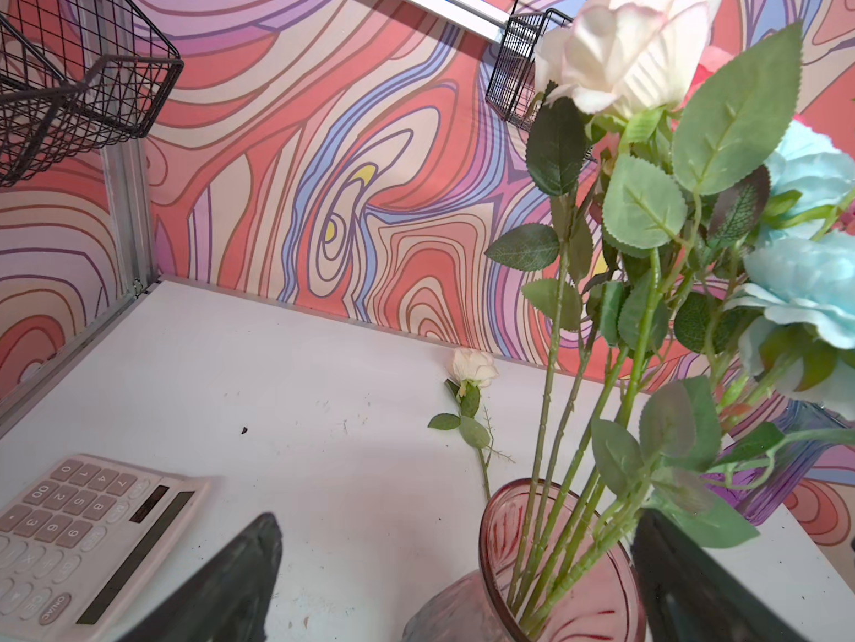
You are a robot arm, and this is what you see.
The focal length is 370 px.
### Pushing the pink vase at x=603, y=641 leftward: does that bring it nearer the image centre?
yes

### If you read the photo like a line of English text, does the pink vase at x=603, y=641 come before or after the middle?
after

